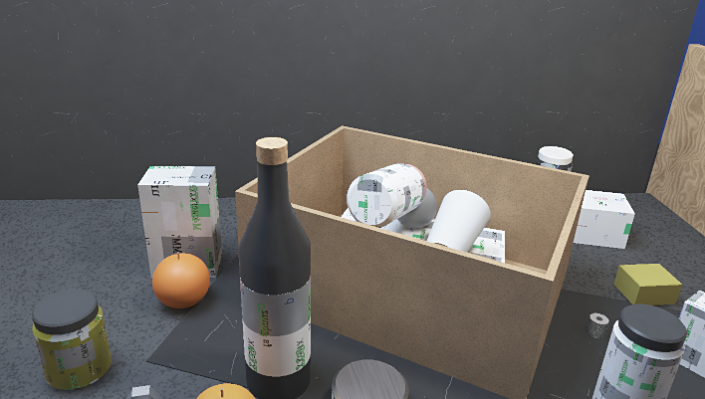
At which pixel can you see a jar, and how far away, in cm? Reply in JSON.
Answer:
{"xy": [71, 338], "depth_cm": 61.2}

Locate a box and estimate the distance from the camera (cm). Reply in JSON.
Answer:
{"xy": [181, 214], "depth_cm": 80.3}

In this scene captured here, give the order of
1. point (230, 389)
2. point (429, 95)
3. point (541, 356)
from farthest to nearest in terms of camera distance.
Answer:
point (429, 95), point (541, 356), point (230, 389)

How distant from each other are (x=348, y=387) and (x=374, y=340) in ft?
0.37

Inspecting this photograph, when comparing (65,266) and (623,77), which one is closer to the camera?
(65,266)

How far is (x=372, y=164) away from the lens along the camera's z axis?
0.97 metres

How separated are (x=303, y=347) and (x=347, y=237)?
13.9cm

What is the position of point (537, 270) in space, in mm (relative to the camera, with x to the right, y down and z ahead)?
(289, 111, 903)

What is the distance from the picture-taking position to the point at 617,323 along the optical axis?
59.4cm

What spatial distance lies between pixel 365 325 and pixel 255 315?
0.18 m

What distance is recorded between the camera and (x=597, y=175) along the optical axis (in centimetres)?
120.6

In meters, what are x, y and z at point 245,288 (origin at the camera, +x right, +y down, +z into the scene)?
(-0.112, 0.092, 0.587)

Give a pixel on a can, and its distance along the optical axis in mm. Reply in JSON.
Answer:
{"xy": [369, 395], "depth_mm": 614}

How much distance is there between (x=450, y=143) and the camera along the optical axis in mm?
1140

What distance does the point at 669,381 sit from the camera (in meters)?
0.57

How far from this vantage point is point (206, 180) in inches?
31.40

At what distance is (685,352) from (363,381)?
408 millimetres

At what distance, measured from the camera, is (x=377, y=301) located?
700 mm

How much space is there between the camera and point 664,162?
1.13 metres
